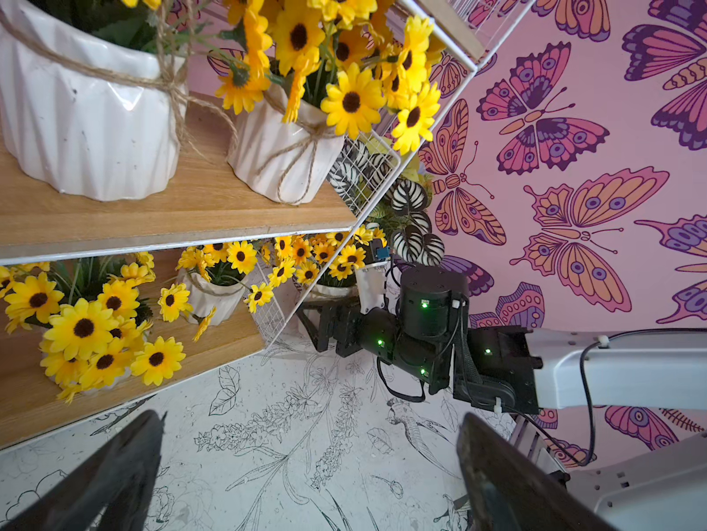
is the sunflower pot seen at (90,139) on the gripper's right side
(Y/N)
N.
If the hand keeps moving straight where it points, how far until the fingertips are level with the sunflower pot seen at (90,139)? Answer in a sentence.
The approach-axis offset between the TCP and the sunflower pot seen at (90,139) is 9.1 centimetres.
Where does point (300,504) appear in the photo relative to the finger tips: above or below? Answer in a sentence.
In the photo, point (300,504) is below the finger tips.
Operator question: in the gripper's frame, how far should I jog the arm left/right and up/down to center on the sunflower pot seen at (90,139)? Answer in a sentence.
The alignment correction needed for the sunflower pot seen at (90,139) in the gripper's own frame is 10.7 centimetres to the left and 7.2 centimetres up.
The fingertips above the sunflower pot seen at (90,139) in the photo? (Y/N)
N.
